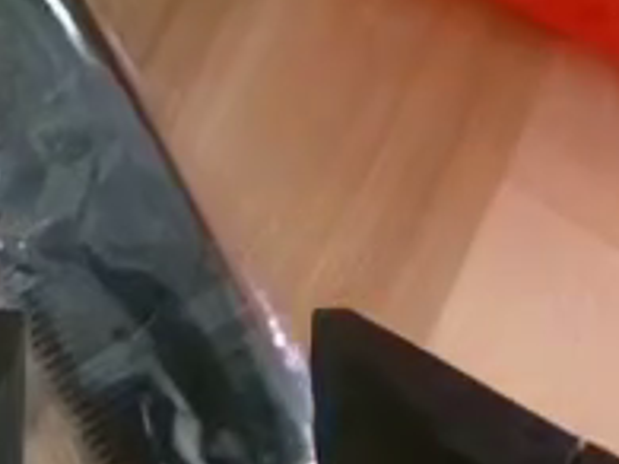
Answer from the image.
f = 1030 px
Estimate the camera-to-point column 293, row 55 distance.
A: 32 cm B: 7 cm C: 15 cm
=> C: 15 cm
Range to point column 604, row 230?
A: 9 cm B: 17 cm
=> B: 17 cm
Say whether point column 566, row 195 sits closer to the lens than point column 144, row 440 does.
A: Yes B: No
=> B: No
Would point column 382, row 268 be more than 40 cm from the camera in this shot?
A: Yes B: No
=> B: No
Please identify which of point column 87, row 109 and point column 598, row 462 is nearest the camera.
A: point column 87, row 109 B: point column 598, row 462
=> B: point column 598, row 462
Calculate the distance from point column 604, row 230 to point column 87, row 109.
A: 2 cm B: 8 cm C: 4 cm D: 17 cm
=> B: 8 cm
